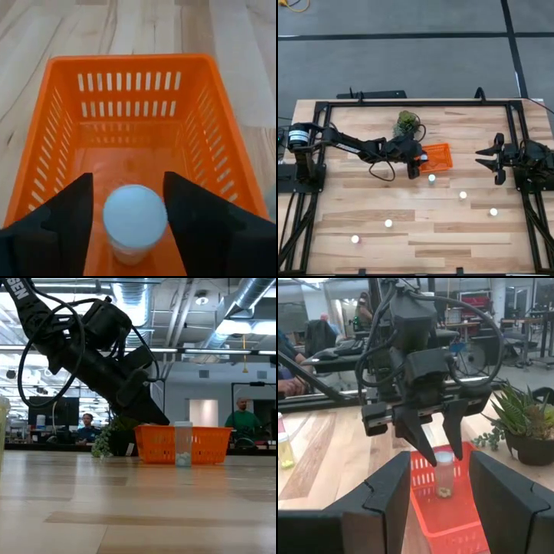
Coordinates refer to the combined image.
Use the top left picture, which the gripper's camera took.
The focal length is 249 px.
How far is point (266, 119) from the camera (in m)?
0.20
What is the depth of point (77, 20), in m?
0.30
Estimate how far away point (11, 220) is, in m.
0.11
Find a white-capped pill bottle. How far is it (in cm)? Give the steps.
Position in the image: (131, 219)
Edges: (106, 232), (166, 212)
Size in pixels = sqrt((166 - 106)**2 + (232 - 212)**2) = 63 px
Real size ~ 2.1 cm
Distance from the camera = focal length * real size / size in pixels = 249 * 2.1 / 63 = 8.3 cm
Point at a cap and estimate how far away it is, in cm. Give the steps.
Position in the image: (114, 211)
Edges: (103, 216), (166, 216)
Size in pixels = 166 - 103 = 63 px
Real size ~ 2.1 cm
Distance from the camera = focal length * real size / size in pixels = 249 * 2.1 / 63 = 8.3 cm
